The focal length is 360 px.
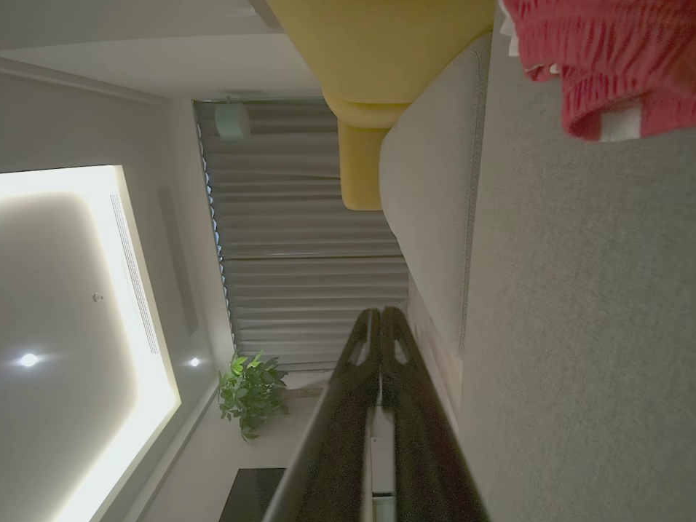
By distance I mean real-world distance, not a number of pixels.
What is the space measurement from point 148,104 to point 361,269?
2.45 m

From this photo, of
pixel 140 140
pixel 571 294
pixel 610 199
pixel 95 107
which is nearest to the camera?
pixel 610 199

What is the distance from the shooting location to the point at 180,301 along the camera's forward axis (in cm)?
366.7

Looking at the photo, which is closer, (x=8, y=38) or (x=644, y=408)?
(x=644, y=408)

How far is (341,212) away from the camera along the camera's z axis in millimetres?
3796

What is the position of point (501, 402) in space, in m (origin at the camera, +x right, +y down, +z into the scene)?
(0.128, 0.118, 0.280)

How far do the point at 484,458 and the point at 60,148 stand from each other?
2984 millimetres

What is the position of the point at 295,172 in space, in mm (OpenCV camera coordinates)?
(-518, -872, 3715)

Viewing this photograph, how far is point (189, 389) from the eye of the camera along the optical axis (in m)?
3.62

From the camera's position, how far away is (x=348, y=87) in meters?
1.14

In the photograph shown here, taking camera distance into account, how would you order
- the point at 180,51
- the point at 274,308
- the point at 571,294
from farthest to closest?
the point at 274,308
the point at 180,51
the point at 571,294

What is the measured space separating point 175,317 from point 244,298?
0.78 m

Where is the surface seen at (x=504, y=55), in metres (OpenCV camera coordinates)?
(0.135, -0.178, 0.311)

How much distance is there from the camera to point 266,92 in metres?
3.16

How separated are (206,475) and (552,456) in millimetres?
3392

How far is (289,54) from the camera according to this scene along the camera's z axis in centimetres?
195.5

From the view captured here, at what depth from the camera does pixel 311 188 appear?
375.1 cm

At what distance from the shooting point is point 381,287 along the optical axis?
4.01 m

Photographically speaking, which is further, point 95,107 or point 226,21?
point 95,107

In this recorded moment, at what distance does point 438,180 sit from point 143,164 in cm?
328.1

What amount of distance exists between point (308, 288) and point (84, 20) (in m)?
2.84

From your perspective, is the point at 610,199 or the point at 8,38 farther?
the point at 8,38

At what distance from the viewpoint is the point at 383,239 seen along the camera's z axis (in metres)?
3.84
